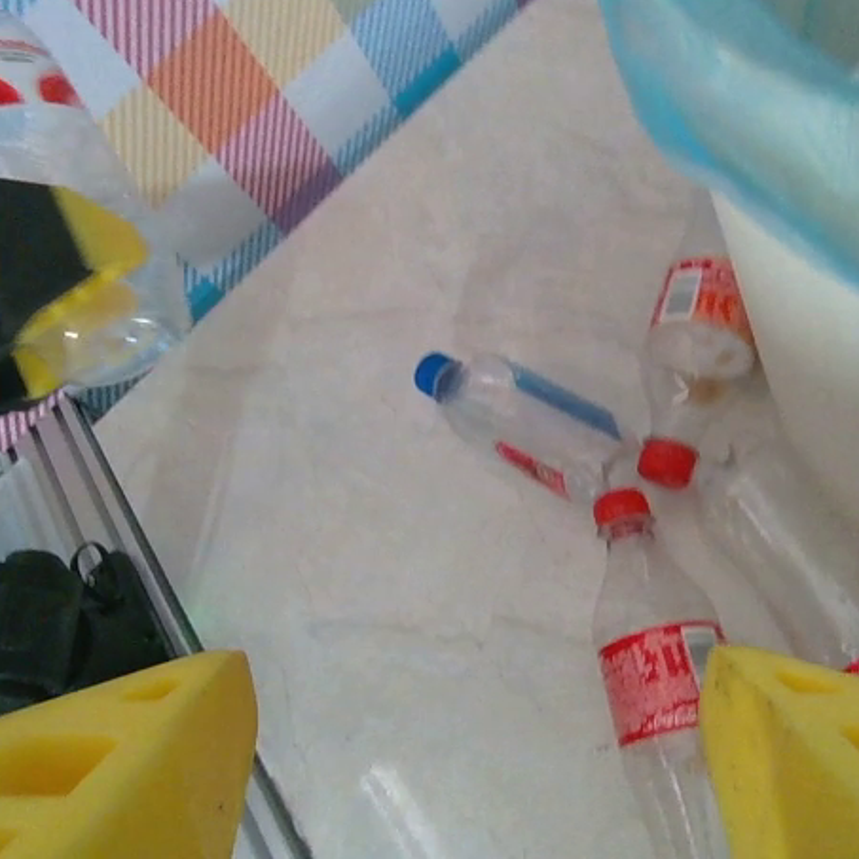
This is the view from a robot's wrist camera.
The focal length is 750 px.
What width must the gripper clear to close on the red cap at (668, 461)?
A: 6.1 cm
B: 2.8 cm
B: 2.8 cm
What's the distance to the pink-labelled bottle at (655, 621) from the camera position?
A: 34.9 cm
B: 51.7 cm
A: 34.9 cm
